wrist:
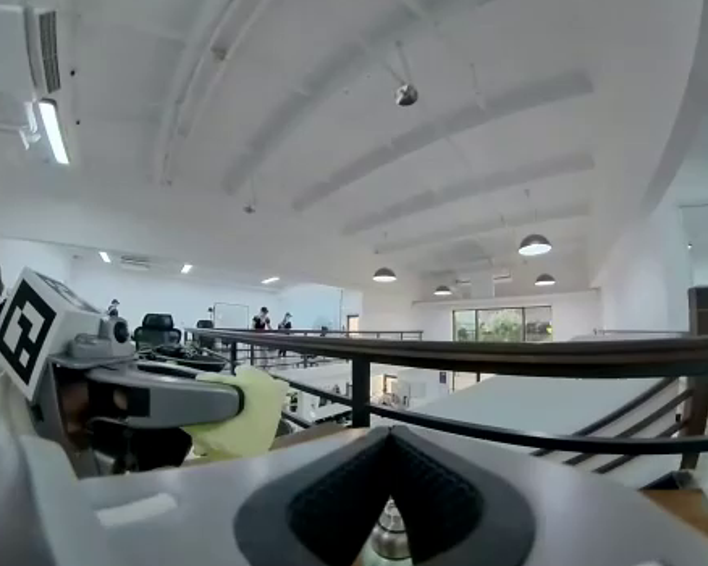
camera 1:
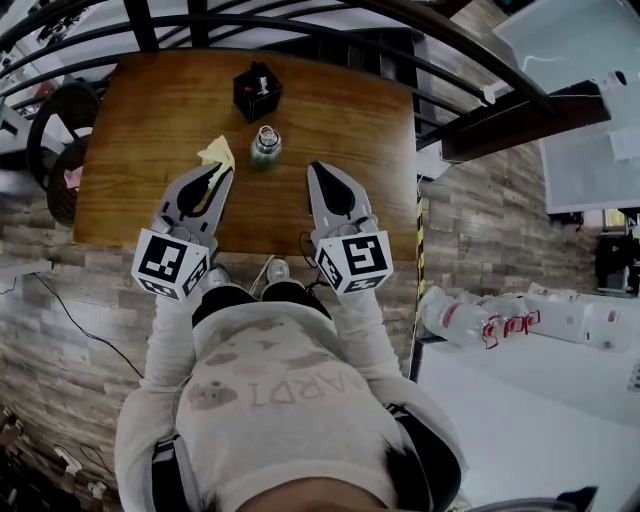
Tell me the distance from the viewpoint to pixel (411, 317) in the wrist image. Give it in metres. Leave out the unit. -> 6.11
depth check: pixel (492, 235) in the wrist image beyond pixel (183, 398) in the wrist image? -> Yep
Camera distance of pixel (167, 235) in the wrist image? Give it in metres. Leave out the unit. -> 4.10
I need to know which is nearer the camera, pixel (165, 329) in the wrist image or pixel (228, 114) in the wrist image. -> pixel (165, 329) in the wrist image
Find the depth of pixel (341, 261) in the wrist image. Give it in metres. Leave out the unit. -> 5.77
